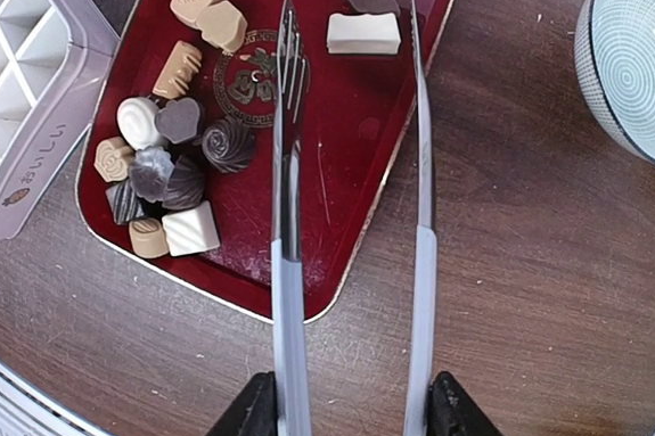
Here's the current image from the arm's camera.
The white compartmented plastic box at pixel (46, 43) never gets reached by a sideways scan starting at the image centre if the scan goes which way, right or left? Right
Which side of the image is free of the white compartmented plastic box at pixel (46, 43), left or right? Right
